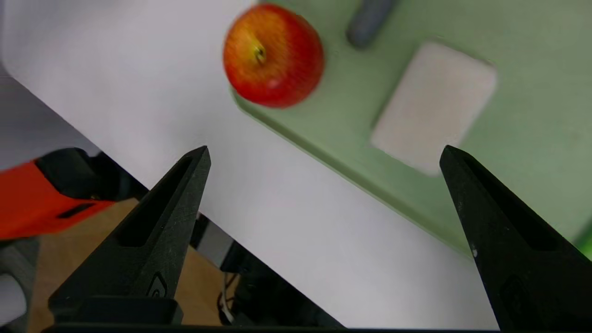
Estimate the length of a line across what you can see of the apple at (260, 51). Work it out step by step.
True size: about 7.7 cm
Edge pixels: (226, 36), (319, 78)
Size in the image = sqrt((319 - 226)^2 + (78 - 36)^2) = 102 px
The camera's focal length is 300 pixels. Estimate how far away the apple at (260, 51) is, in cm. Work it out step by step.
Depth = focal length * true size / size in the image = 300 * 7.7 / 102 = 22.6 cm
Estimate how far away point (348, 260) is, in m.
0.29
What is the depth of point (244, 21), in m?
0.22
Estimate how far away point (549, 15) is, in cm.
20.2
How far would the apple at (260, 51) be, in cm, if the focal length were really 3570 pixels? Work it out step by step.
Depth = focal length * true size / size in the image = 3570 * 7.7 / 102 = 269.5 cm
